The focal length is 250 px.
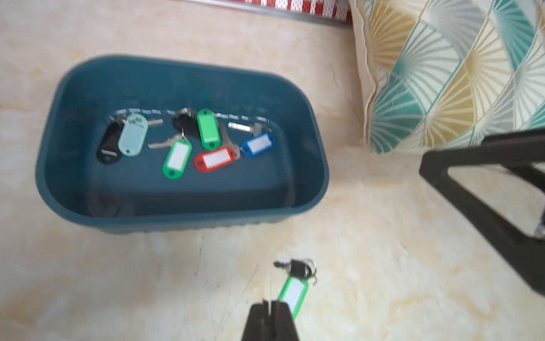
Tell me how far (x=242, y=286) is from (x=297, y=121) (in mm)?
186

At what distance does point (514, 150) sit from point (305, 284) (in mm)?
204

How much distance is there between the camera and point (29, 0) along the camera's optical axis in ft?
1.060

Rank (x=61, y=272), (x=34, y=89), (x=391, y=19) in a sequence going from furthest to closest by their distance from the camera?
(x=391, y=19)
(x=34, y=89)
(x=61, y=272)

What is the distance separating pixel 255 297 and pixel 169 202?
12.6 cm

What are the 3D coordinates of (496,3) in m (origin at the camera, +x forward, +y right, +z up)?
(0.320, 0.279, 0.194)

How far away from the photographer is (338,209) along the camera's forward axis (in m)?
0.322

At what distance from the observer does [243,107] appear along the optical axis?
32.7 centimetres

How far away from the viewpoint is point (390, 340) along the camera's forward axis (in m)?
0.266

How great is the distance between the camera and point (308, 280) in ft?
0.878

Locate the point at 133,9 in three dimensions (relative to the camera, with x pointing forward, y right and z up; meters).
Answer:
(0.372, -0.207, 0.224)

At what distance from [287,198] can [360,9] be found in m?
0.290

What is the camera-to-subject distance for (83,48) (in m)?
0.316

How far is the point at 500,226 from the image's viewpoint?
0.413 ft

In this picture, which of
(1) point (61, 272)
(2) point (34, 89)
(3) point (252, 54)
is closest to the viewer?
(1) point (61, 272)

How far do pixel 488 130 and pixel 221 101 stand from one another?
1.102 feet

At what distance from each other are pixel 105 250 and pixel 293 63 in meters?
0.363

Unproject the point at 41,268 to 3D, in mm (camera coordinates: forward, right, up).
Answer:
(205, -194, -77)

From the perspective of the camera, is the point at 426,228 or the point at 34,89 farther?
the point at 426,228

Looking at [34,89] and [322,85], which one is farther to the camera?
[322,85]

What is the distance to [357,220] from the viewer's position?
32.2 cm

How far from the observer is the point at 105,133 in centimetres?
26.7
